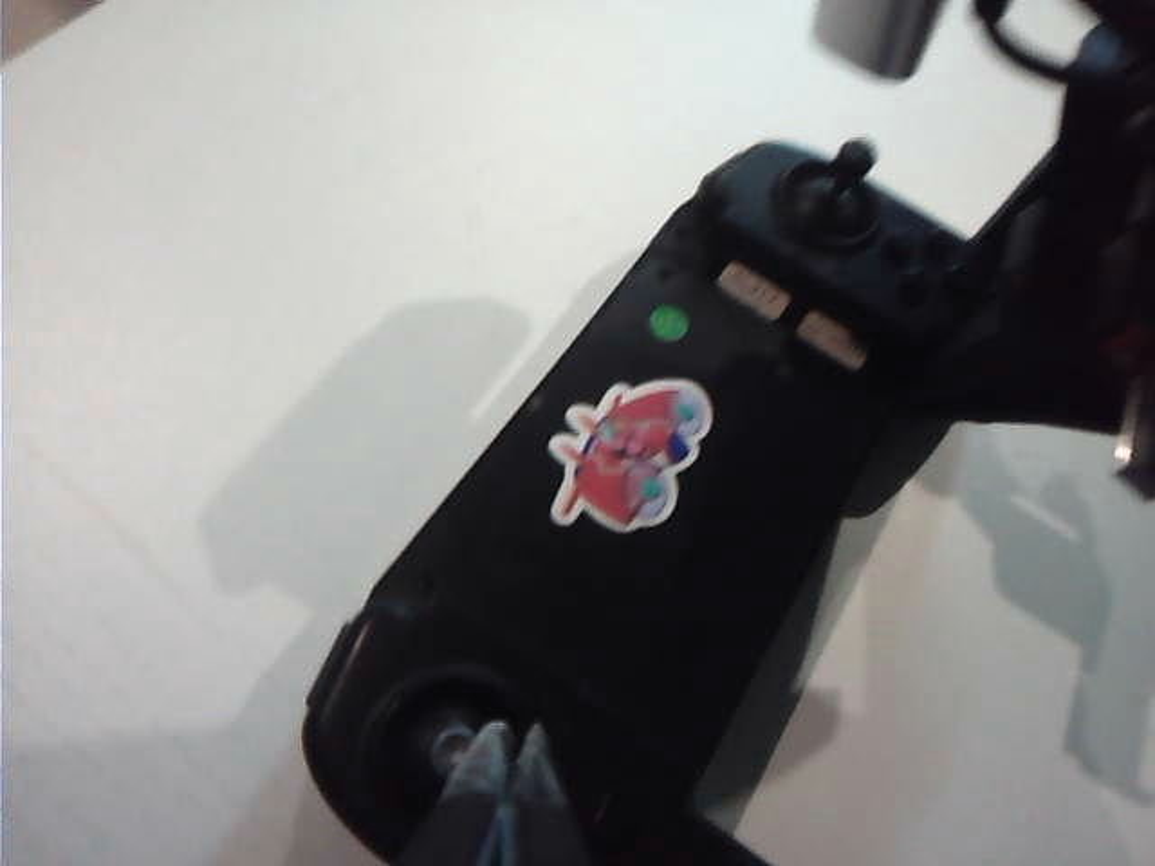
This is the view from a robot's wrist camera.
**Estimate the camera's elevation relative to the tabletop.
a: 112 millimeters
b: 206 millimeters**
b

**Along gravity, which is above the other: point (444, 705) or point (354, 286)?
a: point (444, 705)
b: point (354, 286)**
a

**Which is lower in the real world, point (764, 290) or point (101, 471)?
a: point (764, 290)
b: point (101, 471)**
b

